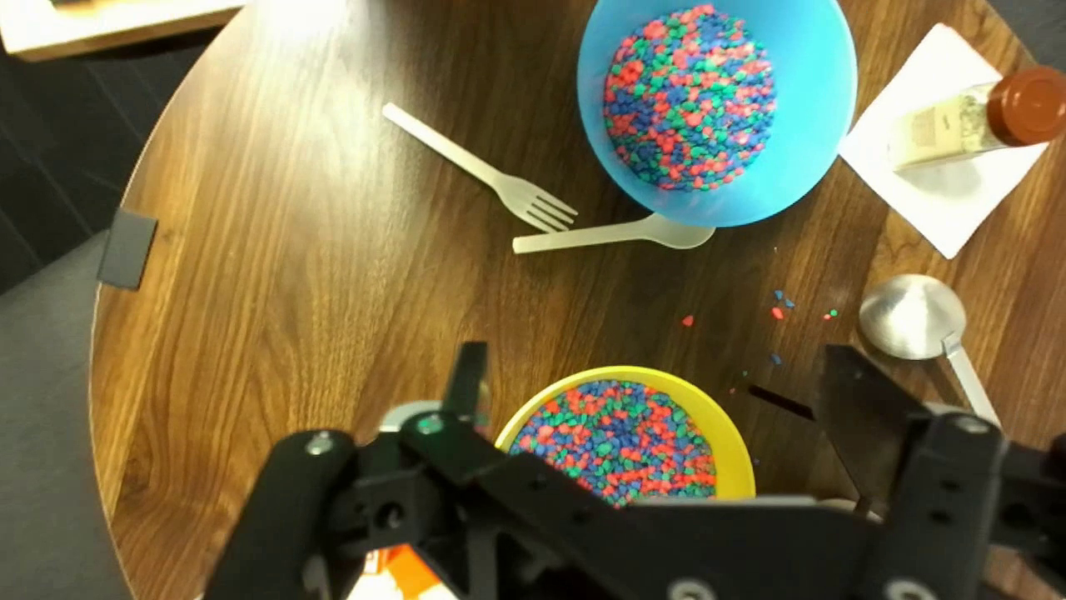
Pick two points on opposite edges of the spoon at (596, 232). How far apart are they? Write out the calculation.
True span ≈ 13.3 cm
Edge pixels: (530, 235), (714, 229)
Span in the image = sqrt((714 - 530)^2 + (235 - 229)^2) = 184 px
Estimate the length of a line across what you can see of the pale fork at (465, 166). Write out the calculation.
True span ≈ 12.7 cm
Edge pixels: (409, 134), (567, 224)
Span in the image = sqrt((567 - 409)^2 + (224 - 134)^2) = 182 px
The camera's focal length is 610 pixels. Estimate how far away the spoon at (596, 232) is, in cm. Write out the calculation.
Distance from the camera = focal length * true span / span in the image = 610 * 13.3 / 184 = 44.1 cm
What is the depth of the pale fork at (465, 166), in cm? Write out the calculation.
Distance from the camera = focal length * true span / span in the image = 610 * 12.7 / 182 = 42.6 cm
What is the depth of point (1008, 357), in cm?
47.4
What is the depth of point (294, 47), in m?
0.41
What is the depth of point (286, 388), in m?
0.43
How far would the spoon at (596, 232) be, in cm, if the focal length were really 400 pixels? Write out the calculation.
Distance from the camera = focal length * true span / span in the image = 400 * 13.3 / 184 = 28.9 cm
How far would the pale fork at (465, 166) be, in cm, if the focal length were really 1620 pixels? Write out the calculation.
Distance from the camera = focal length * true span / span in the image = 1620 * 12.7 / 182 = 113.0 cm
